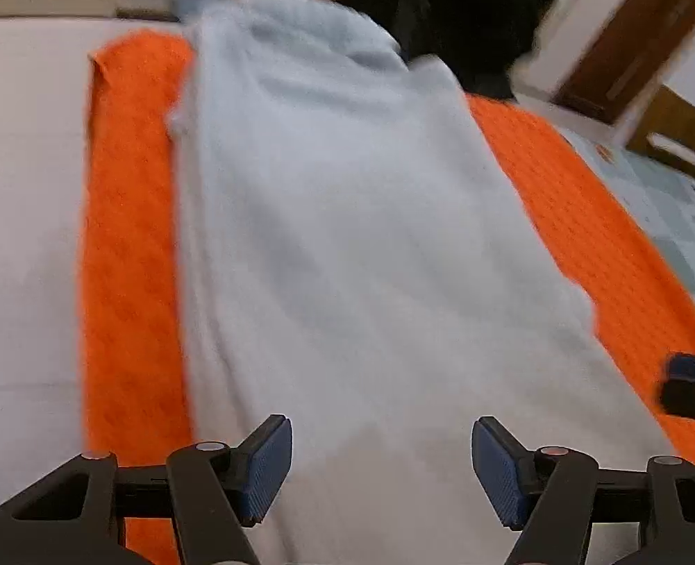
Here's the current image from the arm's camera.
the depth at the orange mat located at <128, 248> (millimeters)? Answer: roughly 299 mm
From the camera's point of view, which is nearer: the pale blue sweater located at <364, 234> or pixel <123, 413>? Answer: pixel <123, 413>
Let me know the depth of pixel <0, 466>. In millimeters, please. Answer: roughly 812 mm
Guess how far pixel <671, 384> is from the lens. In millimeters, please. Answer: roughly 190 mm
Figure out whether pixel <375, 516> or pixel <106, 475> is nearer the camera. Answer: pixel <106, 475>
